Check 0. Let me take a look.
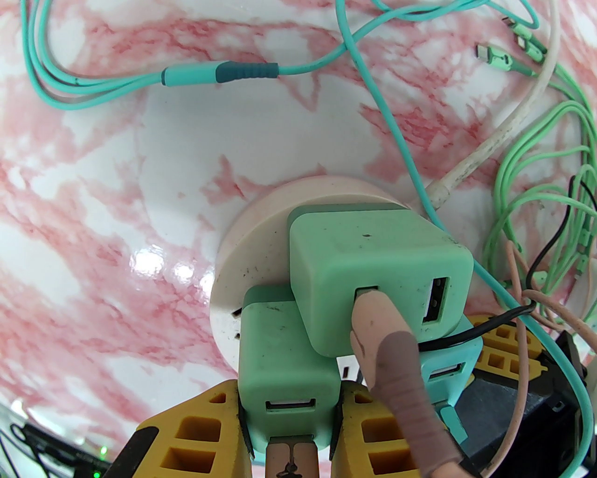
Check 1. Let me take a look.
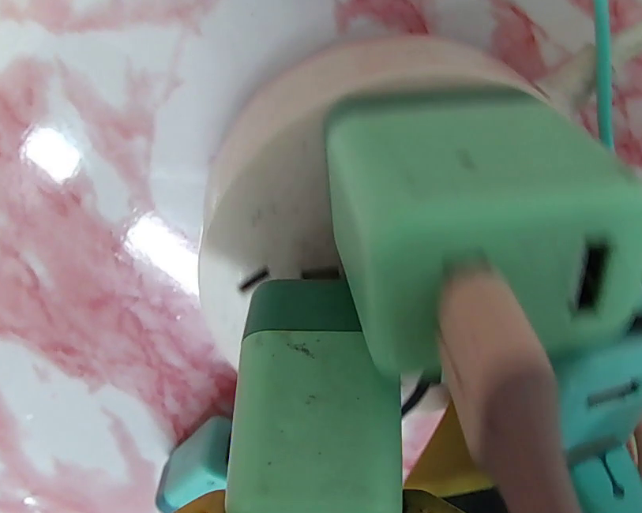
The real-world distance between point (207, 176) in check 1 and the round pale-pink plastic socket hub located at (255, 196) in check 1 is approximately 37 millimetres.
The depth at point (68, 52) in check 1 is 123 millimetres.
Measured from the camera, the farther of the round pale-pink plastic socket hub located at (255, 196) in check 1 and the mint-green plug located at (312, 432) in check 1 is the round pale-pink plastic socket hub.
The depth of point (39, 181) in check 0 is 115 millimetres.
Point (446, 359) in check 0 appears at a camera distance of 76 millimetres.
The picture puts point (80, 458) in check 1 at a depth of 200 millimetres.
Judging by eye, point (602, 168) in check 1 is 78 millimetres from the camera.
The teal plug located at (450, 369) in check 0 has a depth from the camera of 80 millimetres.
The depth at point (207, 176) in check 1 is 142 millimetres.
